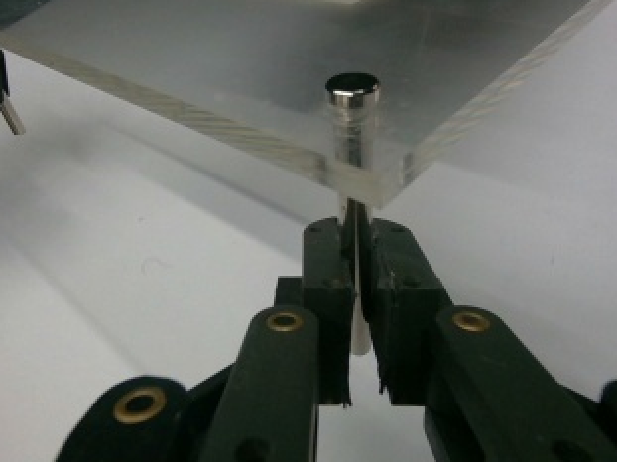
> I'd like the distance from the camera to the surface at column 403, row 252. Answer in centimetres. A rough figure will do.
approx. 8 centimetres
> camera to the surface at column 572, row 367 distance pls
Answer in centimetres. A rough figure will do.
approx. 12 centimetres
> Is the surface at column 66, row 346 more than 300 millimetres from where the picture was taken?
no
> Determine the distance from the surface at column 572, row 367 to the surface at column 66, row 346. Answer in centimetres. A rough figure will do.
approx. 18 centimetres
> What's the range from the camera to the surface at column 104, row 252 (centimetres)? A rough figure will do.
approx. 21 centimetres
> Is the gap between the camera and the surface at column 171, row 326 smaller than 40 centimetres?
yes
